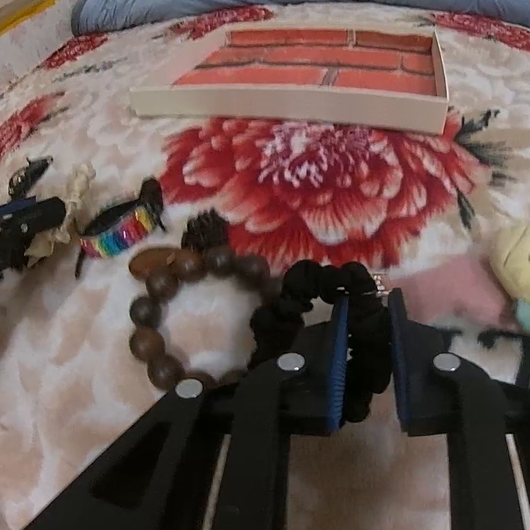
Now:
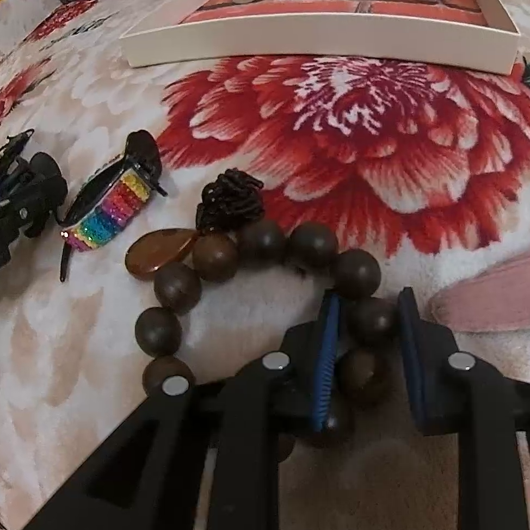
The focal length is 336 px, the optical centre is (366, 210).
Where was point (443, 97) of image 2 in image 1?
[377, 157]
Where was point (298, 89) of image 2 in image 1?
[265, 148]
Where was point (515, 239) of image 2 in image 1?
[412, 264]
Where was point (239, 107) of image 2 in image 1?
[220, 160]
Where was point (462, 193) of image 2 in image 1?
[375, 230]
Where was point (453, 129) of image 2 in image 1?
[381, 182]
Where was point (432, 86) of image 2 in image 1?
[371, 147]
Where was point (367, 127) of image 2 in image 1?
[312, 180]
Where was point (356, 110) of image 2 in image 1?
[306, 167]
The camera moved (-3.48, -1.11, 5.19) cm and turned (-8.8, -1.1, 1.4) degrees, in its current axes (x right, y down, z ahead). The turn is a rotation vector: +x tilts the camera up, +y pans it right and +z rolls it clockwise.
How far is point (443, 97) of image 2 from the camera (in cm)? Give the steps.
Match in image 1: (377, 157)
Lens distortion: too large to triangulate
Estimated depth ≈ 19.3 cm
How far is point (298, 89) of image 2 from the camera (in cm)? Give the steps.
Match in image 1: (265, 148)
Lens distortion: too large to triangulate
Estimated depth ≈ 19.1 cm
